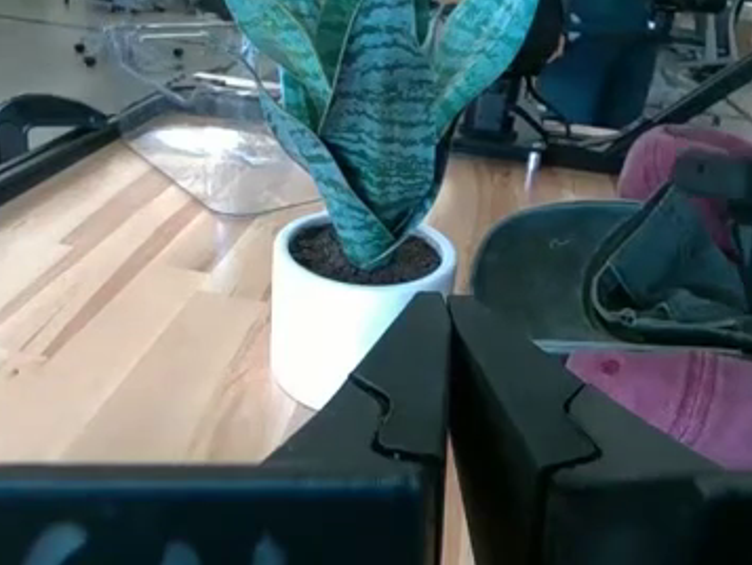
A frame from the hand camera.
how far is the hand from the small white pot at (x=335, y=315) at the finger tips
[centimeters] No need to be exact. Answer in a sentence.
The small white pot at (x=335, y=315) is located 24 centimeters from the end effector's fingertips.
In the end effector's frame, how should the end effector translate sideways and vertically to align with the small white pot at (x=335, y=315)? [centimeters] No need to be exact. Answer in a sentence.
Aligning the claw with the small white pot at (x=335, y=315) in the gripper's own frame takes 4 centimeters to the left and 11 centimeters down.
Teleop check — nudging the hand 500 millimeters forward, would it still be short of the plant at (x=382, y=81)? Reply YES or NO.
NO
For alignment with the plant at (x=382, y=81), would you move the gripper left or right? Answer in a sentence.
With the gripper as reference, the plant at (x=382, y=81) sits to the left.
